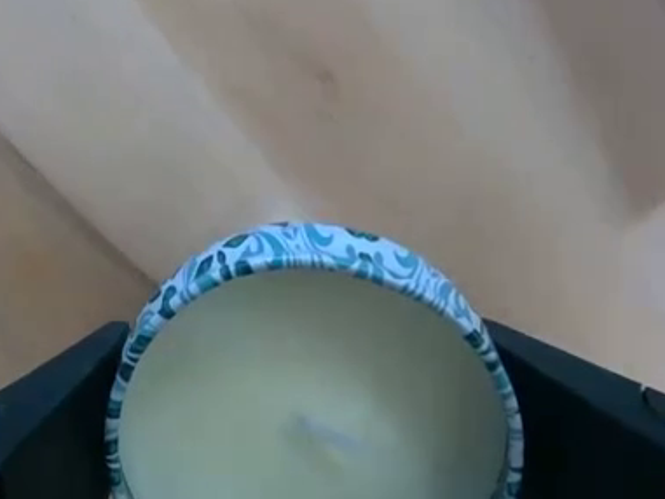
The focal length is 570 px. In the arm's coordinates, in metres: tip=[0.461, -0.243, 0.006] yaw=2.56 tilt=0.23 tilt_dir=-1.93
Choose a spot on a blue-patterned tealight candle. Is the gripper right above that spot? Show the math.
Blue-patterned tealight candle: pixel (316, 433)
Going straight down, the gripper lands at: (311, 354)
Error right in the image ~ -0.001 m
Error up in the image ~ -0.004 m
Image right, in the arm's axes = (cos(yaw), sin(yaw)) = (cos(2.56), sin(2.56)) = (-0.836, 0.549)
Image up, in the arm's axes = (-sin(yaw), cos(yaw)) = (-0.549, -0.836)
Move = error right * image right + error up * image up = -0.001 * (-0.836, 0.549) + (-0.004) * (-0.549, -0.836) = (0.003, 0.003) m
New position = tip + move = (0.461, -0.243) + (0.003, 0.003) = (0.464, -0.240) m
Distance to move = sqrt(0.003**2 + 0.003**2) = 0.004 m
Lined up (within 0.02 m)? 0.004 < 0.02, so yes
